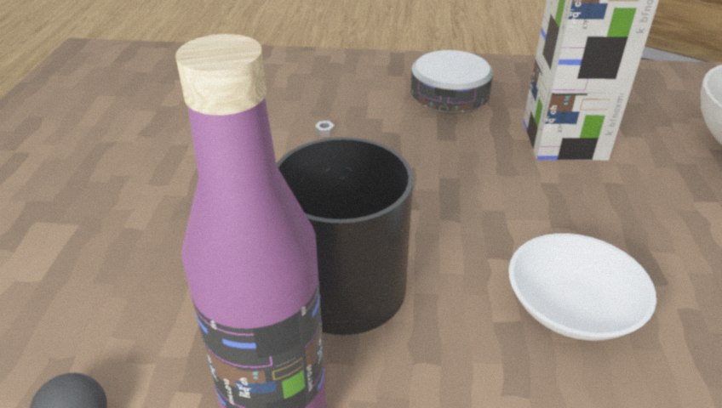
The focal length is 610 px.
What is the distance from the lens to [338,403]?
36.7 centimetres

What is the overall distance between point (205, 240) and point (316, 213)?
200mm

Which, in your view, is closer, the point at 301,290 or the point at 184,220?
the point at 301,290

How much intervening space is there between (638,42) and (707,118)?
0.124 metres

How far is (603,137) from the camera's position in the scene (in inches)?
21.58

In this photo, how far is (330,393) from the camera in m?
0.372

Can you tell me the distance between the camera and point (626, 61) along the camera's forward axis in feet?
1.645

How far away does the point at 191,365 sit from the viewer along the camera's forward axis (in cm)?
38.8

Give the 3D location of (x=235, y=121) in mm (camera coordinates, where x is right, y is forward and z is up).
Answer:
(-45, 219, 30)

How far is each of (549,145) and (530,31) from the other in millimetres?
2372

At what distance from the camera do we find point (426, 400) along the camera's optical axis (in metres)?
0.368

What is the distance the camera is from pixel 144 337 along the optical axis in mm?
406

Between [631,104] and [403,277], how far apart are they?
380 mm

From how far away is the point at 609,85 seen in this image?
0.515 metres

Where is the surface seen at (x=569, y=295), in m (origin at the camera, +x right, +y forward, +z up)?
(0.147, 0.429, -0.065)

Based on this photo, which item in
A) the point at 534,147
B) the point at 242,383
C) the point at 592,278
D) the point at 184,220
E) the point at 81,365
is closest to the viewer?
the point at 242,383

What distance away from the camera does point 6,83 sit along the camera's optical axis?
235.7 cm

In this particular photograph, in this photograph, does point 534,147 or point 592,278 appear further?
point 534,147

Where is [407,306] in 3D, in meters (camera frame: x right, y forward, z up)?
(0.033, 0.427, -0.072)

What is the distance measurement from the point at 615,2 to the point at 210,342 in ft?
1.294

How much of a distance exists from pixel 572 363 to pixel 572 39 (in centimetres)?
25.8

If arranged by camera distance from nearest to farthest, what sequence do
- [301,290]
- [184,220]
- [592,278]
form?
[301,290], [592,278], [184,220]
